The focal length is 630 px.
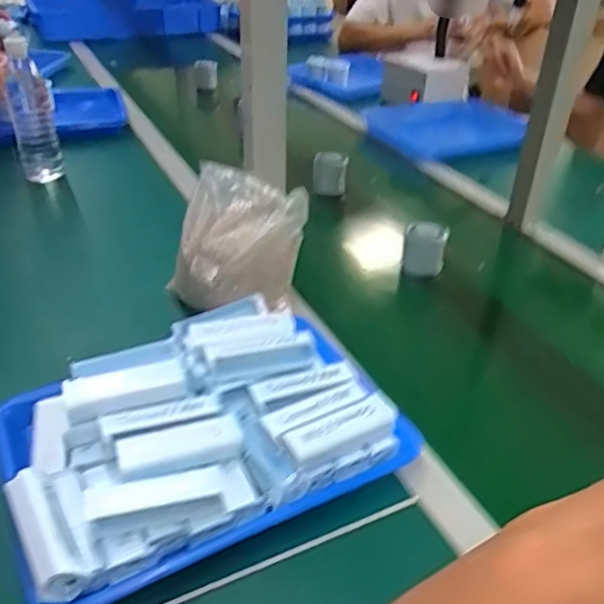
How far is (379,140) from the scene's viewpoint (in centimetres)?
136.2

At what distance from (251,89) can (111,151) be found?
0.720 meters

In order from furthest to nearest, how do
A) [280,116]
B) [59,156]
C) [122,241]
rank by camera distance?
[122,241]
[59,156]
[280,116]

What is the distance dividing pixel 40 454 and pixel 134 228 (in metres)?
0.959

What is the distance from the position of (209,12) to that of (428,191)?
3.546 ft

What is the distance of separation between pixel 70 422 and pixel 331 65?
4.428 ft

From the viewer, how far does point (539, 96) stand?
909 millimetres

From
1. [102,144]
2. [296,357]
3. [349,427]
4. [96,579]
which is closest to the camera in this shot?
[96,579]

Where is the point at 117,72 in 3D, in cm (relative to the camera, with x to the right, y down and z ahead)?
(-54.1, -67.3, 186.6)

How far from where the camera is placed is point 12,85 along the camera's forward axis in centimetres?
102.1

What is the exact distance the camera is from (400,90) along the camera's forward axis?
1.589 metres

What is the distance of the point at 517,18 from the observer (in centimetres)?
163.0

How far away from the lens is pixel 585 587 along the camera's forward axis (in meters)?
0.145

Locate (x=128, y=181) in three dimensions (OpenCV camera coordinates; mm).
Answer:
(-375, -259, 1369)

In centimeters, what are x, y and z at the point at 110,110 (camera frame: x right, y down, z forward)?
(-46.4, -46.4, 154.4)

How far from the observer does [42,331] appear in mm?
1458

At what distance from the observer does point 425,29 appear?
2.016 m

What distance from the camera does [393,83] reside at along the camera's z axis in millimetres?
1590

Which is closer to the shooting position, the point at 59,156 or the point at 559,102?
the point at 559,102

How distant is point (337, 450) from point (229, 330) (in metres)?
0.164

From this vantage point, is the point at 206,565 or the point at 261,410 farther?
the point at 261,410

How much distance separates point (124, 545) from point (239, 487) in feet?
0.354

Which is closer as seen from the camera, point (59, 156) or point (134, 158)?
point (59, 156)
